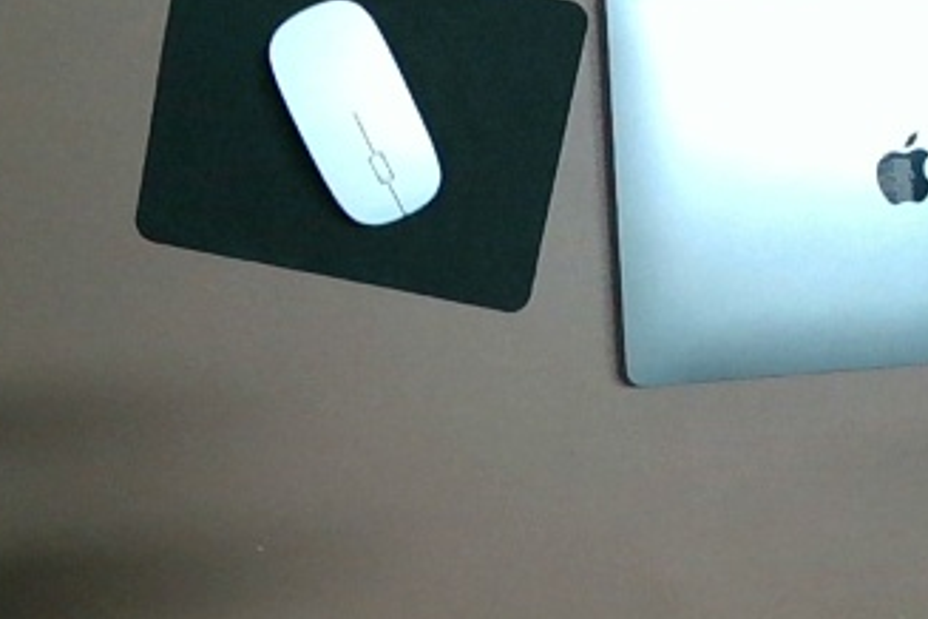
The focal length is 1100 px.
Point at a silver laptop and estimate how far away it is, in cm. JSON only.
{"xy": [889, 166], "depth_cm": 57.3}
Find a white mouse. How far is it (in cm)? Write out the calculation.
Location: (341, 80)
Opposite edges: (304, 10), (406, 213)
Span in the image = √((406 - 304)² + (213 - 10)²) = 227 px
Actual span ≈ 11.1 cm
Distance = focal length × actual span / span in the image = 1100 × 11.1 / 227 = 53.8 cm
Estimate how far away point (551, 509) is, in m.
0.60
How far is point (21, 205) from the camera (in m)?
0.56
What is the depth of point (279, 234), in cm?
56.9
